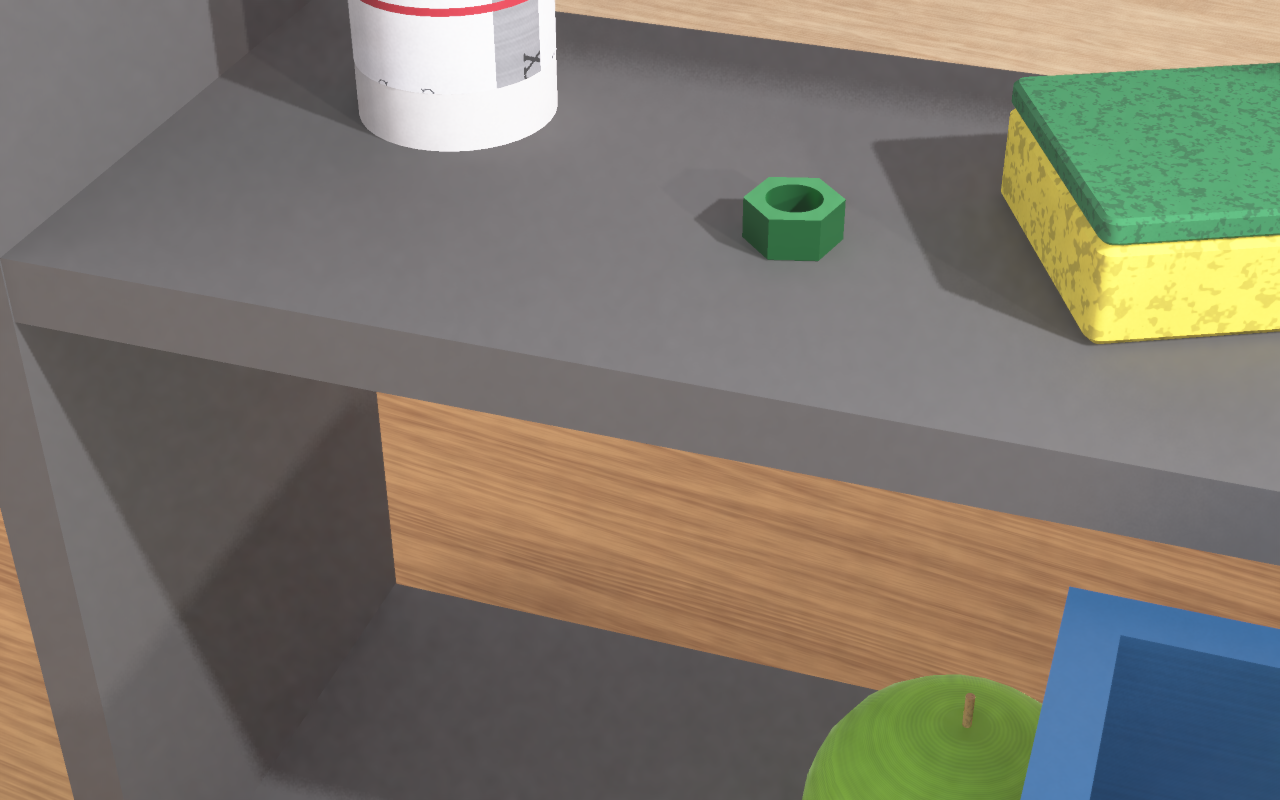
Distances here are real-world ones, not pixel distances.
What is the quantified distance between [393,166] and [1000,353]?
0.504ft

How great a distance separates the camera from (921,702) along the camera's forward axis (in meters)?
0.504

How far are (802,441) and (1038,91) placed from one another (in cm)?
10.1

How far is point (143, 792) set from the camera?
513mm

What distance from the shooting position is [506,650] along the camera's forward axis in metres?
0.633

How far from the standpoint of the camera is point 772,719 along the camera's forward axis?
606mm

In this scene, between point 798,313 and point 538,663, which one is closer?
point 798,313

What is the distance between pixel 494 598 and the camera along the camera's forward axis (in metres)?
0.680

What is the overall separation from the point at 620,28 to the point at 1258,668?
25.7 cm

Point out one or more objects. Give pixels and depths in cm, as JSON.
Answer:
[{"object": "nut", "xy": [793, 218], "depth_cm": 39.9}]

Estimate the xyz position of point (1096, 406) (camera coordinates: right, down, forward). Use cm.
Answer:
(8.8, 0.1, 35.9)

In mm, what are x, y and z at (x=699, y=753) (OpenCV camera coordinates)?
(19, 112, 593)

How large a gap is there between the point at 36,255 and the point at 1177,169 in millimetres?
242

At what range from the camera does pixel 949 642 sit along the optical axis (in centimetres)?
66.0

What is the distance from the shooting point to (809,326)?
0.383 metres

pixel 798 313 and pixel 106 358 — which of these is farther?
pixel 106 358

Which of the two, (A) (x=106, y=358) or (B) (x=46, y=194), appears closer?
(B) (x=46, y=194)

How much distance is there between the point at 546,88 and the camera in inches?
17.90
